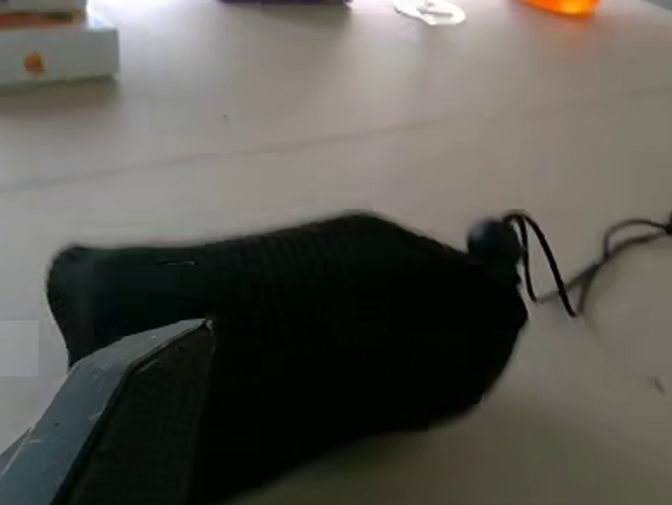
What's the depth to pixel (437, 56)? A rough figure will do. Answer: Pixel (437, 56) sits about 505 mm away.
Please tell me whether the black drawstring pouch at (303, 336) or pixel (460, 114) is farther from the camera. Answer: Farther: pixel (460, 114)
